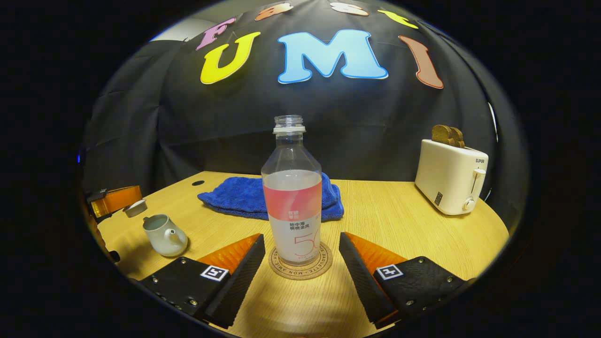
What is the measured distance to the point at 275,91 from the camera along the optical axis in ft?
1.462

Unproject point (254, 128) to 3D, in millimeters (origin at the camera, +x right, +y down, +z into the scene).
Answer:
(-173, -187, 514)

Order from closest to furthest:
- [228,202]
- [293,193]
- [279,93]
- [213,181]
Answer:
1. [293,193]
2. [228,202]
3. [279,93]
4. [213,181]

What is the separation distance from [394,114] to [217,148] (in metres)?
0.705

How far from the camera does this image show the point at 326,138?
1.501 ft

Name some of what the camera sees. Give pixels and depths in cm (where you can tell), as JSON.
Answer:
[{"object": "water bottle", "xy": [292, 197]}, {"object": "pale wood-grain table", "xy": [399, 220], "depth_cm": 23.3}, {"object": "blue towel", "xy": [244, 197], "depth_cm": 31.2}, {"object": "coaster", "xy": [300, 270], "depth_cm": 15.4}, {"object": "open teapot", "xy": [164, 234]}, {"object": "white toaster", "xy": [450, 180]}]

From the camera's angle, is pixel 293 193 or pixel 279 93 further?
pixel 279 93

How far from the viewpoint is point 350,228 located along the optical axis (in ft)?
0.788

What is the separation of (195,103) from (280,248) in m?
0.771

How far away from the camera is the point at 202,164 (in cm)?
64.0

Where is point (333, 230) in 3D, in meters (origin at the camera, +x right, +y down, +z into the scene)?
(0.056, 0.114, 0.240)

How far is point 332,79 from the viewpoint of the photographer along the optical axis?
1.257ft

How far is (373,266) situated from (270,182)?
0.363 ft

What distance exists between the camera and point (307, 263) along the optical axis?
0.160 metres

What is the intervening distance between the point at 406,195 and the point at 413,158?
0.164m

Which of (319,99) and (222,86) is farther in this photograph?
(222,86)

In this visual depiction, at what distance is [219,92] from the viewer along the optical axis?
489mm

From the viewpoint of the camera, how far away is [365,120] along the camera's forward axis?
1.329 ft
